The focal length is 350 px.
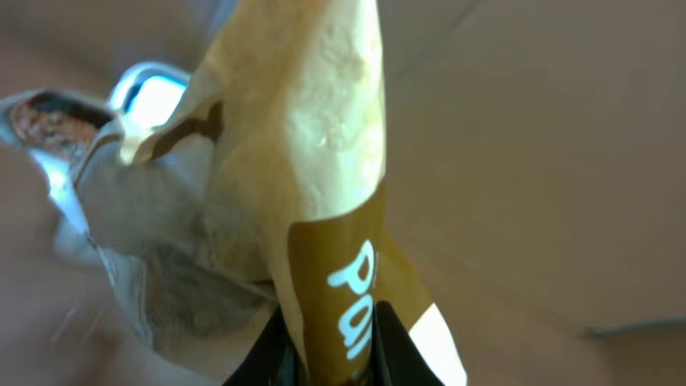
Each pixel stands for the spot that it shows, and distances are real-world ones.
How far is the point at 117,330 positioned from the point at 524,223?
0.432 m

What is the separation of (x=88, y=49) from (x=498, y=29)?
0.334m

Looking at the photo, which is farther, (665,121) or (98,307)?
(665,121)

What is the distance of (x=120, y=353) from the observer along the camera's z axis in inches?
9.49

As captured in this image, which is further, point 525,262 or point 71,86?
point 525,262

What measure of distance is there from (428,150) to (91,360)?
321 millimetres

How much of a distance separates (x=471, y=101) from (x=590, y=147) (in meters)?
0.131

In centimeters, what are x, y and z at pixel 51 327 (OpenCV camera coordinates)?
(-18.9, 8.9, 22.7)

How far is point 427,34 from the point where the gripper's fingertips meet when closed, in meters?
0.233

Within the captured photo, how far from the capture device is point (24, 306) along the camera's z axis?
224 mm

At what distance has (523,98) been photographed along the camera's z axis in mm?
292

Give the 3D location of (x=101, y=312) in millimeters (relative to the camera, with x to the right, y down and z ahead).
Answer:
(-170, 86, 246)

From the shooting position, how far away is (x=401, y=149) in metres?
0.351

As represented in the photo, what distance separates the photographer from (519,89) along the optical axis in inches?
11.27

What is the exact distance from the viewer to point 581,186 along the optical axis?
0.367m

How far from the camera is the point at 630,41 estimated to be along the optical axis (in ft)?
0.806

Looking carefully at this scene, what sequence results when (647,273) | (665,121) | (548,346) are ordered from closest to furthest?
1. (665,121)
2. (647,273)
3. (548,346)

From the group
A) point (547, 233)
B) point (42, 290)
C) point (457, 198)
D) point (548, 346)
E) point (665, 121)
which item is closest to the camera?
point (42, 290)

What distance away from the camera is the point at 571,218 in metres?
0.411

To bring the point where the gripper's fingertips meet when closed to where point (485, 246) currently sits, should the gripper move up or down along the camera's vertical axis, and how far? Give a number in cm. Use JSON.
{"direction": "down", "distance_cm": 4.0}

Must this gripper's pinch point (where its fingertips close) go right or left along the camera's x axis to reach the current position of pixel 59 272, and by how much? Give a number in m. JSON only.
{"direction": "left", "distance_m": 0.197}

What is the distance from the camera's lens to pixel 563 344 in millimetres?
606

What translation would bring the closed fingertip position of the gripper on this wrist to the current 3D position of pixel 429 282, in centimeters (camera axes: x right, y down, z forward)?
(12.2, 8.9, 37.7)

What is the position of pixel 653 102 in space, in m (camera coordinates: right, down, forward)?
(0.256, -0.073, 0.282)

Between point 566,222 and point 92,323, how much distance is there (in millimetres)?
484

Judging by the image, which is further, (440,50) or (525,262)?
(525,262)

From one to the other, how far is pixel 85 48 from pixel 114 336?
0.778ft
